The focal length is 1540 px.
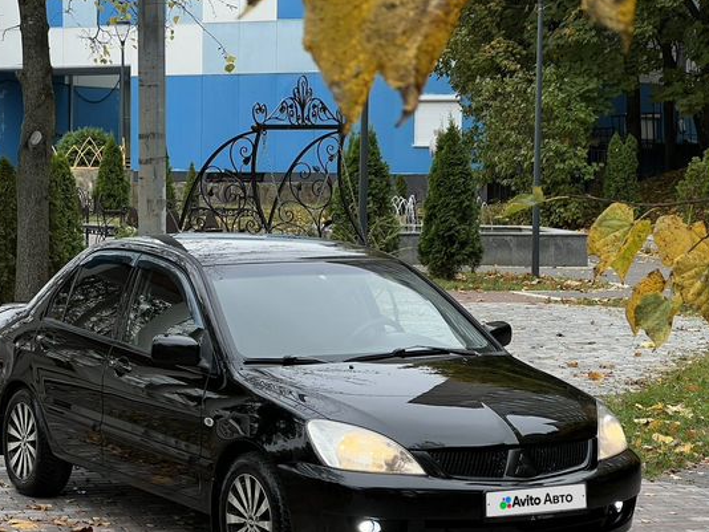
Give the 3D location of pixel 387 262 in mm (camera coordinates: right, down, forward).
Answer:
(177, -22, 8416)

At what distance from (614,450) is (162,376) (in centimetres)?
218

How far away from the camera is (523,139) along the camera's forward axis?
129 feet

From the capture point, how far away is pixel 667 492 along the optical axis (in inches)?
371

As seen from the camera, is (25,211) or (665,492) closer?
(665,492)

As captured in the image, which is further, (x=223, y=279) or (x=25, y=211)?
(x=25, y=211)

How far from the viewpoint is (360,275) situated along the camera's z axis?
26.2ft

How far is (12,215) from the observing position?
63.1 ft

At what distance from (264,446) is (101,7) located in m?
11.3

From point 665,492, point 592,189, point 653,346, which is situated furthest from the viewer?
point 592,189

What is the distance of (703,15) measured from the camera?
41005 mm

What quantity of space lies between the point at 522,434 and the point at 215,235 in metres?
2.69

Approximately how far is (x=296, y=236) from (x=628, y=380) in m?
6.41

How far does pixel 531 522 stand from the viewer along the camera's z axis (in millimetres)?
6358

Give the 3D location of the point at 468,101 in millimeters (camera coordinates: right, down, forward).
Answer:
(3239, -4701, 44156)

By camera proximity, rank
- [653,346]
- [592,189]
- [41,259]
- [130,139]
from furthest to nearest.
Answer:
1. [130,139]
2. [592,189]
3. [41,259]
4. [653,346]

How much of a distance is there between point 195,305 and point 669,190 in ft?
119

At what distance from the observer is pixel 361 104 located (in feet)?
3.51

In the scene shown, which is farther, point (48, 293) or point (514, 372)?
point (48, 293)

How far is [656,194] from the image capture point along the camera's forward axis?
4278cm

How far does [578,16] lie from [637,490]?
1317 inches

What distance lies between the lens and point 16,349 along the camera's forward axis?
899 centimetres

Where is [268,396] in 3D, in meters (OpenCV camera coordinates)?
(-0.37, 0.57, 6.71)
